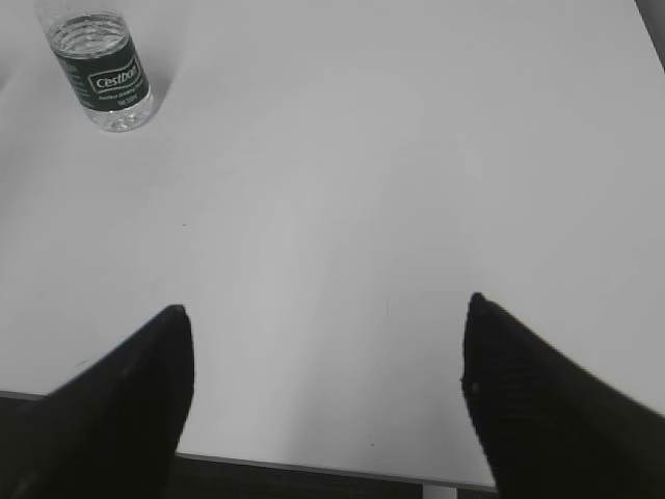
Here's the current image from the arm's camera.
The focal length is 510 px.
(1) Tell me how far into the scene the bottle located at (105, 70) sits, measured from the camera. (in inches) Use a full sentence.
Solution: The range from the camera to the bottle located at (105, 70) is 15.8 in.
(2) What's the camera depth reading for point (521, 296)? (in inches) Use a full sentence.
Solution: The depth of point (521, 296) is 14.5 in.
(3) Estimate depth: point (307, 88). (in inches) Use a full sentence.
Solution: As far as I can tell, point (307, 88) is 19.7 in from the camera.
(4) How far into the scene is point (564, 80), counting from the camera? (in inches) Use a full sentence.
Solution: Point (564, 80) is at a depth of 19.8 in.
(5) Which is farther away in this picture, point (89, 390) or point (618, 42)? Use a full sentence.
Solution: Seen from the camera, of point (89, 390) and point (618, 42) the further one is point (618, 42).
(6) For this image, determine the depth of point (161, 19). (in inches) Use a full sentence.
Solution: The camera is separated from point (161, 19) by 22.3 in.
